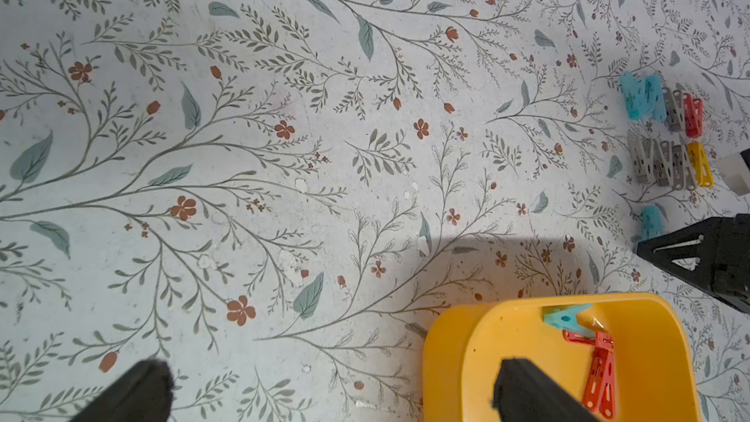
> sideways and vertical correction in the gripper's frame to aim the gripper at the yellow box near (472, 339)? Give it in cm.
8.6 to the right and 11.7 down
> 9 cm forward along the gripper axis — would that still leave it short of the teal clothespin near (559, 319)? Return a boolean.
True
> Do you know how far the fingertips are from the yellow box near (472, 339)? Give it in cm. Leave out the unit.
18.2
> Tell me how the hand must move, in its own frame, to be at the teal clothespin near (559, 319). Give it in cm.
21.4 to the right, 19.7 down and 19.8 forward
